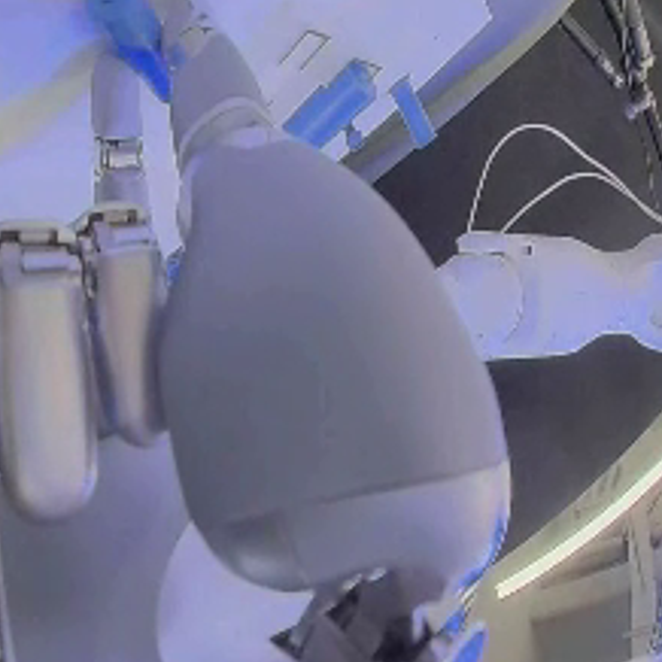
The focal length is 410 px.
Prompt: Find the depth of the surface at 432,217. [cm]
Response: 79.4 cm

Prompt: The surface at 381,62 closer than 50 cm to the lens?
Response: yep

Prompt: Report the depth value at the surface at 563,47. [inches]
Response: 24.9 in

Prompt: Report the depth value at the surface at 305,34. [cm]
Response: 13.8 cm

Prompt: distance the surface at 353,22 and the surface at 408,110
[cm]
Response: 11.2 cm

